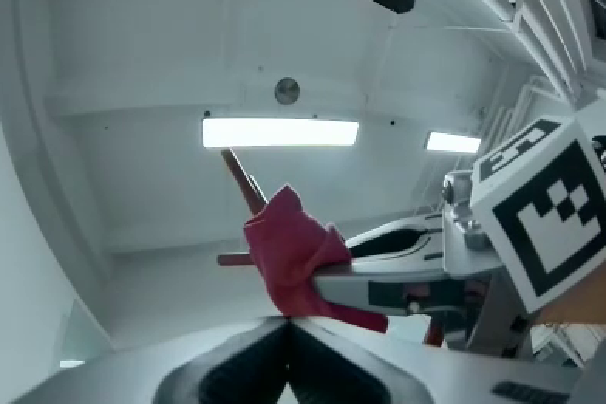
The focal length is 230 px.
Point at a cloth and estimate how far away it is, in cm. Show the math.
Position in the image: (288, 243)
Endpoints: (270, 294), (349, 251)
Size in the image = sqrt((349 - 270)^2 + (294 - 251)^2) = 90 px
Actual size ≈ 6.9 cm
Distance = focal length * actual size / size in the image = 230 * 6.9 / 90 = 17.6 cm
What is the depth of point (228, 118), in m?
1.202
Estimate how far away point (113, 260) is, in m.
2.036
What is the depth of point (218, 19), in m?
1.215
